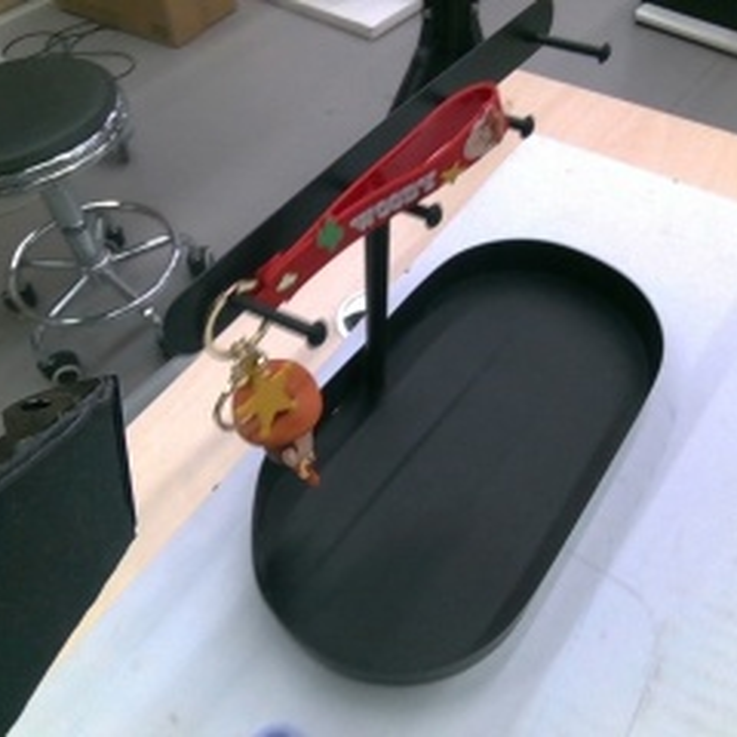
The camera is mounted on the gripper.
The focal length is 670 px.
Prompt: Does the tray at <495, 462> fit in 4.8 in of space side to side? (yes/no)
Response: no

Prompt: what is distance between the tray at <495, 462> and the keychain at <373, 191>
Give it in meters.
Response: 0.205

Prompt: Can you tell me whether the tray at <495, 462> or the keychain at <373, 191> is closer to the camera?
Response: keychain

